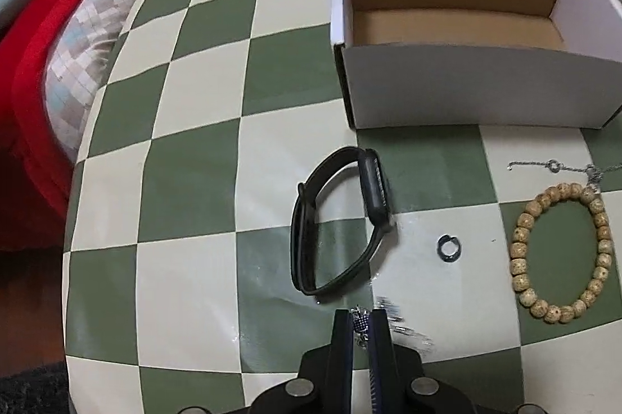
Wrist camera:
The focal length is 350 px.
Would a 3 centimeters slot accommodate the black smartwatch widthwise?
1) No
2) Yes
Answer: 1
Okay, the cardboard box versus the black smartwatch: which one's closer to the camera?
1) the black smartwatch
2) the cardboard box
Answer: 1
